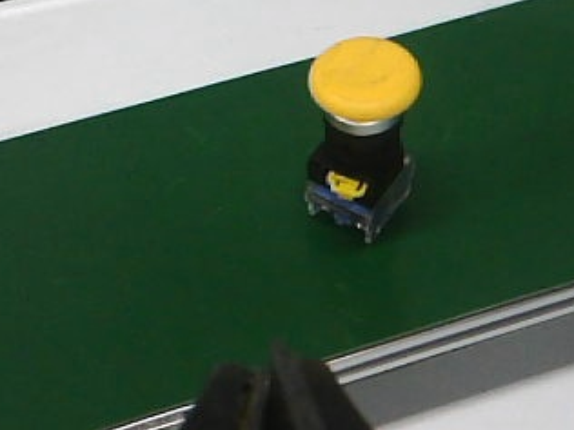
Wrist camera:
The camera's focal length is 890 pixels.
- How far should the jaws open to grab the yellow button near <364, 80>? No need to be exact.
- Best guess: 4 centimeters.
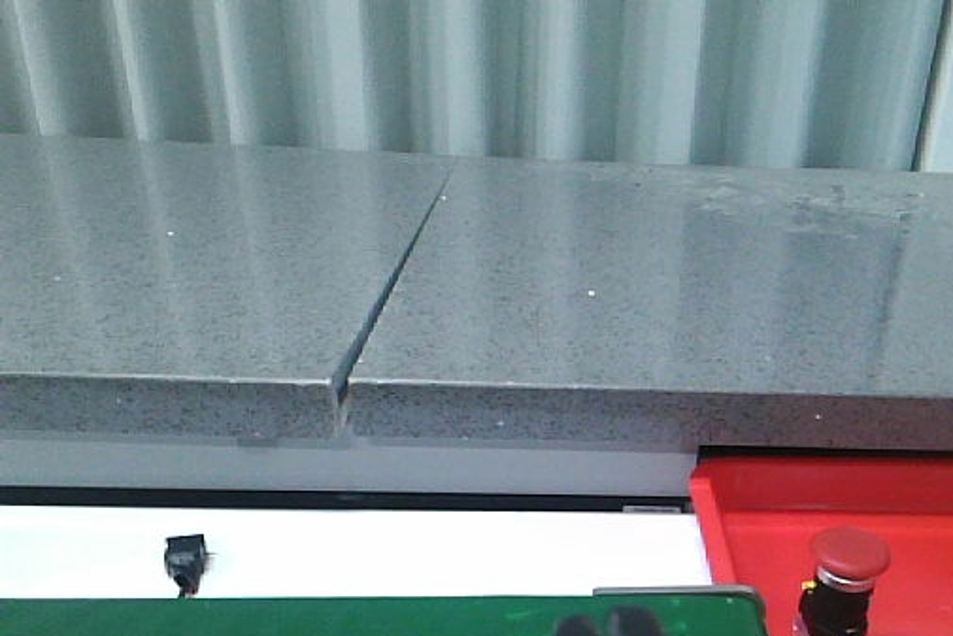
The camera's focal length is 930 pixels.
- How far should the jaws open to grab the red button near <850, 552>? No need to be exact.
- Best guess: 4 centimeters.
